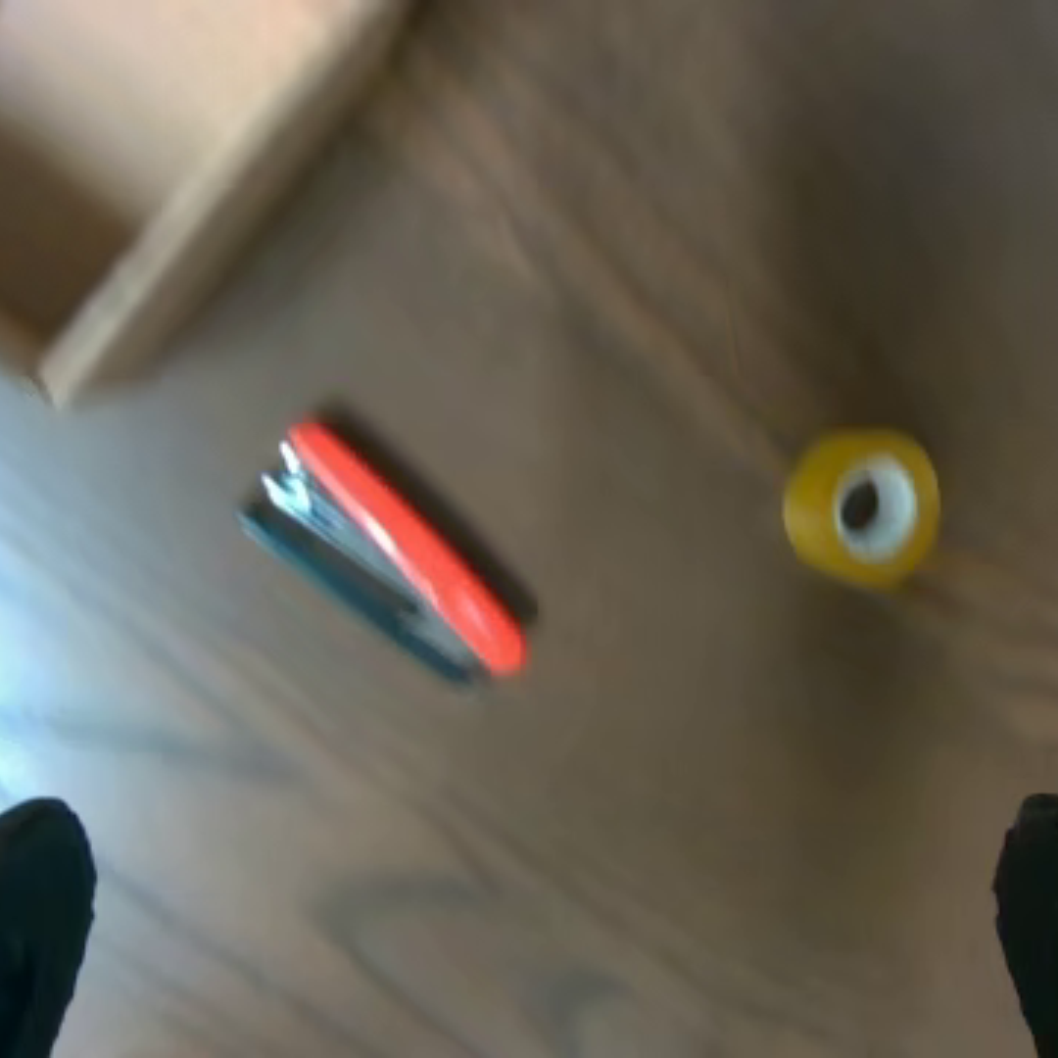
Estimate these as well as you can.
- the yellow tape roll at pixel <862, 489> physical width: 5.7 cm
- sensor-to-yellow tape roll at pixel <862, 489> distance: 36.1 cm
